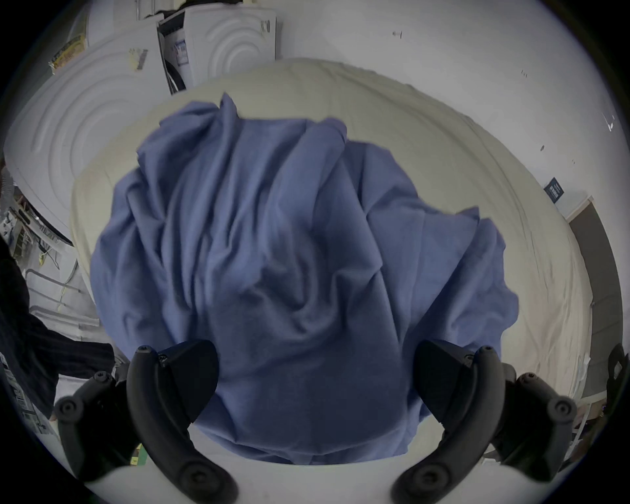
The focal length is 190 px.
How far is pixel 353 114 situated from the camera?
0.21 m

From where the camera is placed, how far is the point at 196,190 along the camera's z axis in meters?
0.12

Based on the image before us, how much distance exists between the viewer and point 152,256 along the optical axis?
4.01 inches

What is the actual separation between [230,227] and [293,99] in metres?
0.23

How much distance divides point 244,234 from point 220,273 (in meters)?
0.03

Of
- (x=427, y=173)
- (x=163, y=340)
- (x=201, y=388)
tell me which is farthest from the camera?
(x=427, y=173)

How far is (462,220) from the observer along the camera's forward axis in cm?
14.7

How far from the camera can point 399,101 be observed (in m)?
0.28

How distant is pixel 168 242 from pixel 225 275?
5.6cm

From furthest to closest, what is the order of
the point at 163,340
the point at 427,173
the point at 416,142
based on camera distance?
the point at 416,142 > the point at 427,173 > the point at 163,340

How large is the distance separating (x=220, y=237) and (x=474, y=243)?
21.7 centimetres

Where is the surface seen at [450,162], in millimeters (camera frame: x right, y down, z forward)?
(191, -128, 199)

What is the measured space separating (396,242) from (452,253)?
59mm

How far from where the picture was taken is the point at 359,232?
0.11m

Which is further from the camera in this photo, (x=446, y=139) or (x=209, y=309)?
(x=446, y=139)

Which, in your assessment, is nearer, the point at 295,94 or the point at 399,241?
the point at 399,241

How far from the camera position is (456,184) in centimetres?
17.9

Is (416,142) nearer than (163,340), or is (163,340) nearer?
(163,340)

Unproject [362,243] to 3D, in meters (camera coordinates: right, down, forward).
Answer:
(0.029, -0.006, 0.112)

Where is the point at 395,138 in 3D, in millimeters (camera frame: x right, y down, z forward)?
(103, -147, 197)

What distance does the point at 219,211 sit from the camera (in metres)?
0.11

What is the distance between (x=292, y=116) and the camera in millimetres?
190

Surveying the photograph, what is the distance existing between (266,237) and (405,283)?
0.313ft
